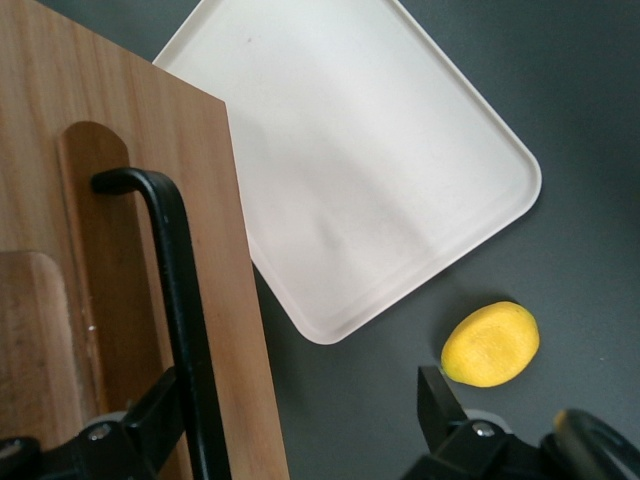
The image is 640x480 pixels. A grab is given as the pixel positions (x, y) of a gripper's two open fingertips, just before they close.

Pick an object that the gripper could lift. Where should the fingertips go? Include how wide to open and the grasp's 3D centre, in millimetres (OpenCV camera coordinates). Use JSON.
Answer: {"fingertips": [[454, 308], [522, 374]], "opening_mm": 76, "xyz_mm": [140, 86, 330]}

